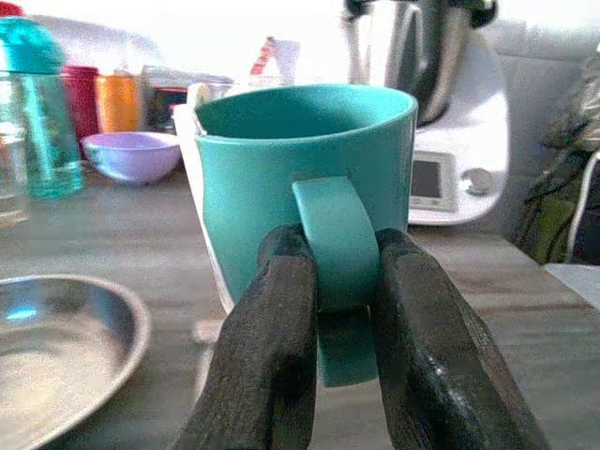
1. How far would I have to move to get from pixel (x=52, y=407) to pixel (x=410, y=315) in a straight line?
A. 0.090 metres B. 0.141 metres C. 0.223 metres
C.
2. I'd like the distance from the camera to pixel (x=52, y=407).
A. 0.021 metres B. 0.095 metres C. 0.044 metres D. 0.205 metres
D.
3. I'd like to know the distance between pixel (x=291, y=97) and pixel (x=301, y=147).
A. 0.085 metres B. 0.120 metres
A.
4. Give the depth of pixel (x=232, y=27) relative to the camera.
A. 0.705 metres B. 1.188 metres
A.
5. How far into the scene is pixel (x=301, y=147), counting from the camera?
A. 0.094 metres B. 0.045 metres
A.
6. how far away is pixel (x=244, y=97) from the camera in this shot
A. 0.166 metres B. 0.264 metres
A.
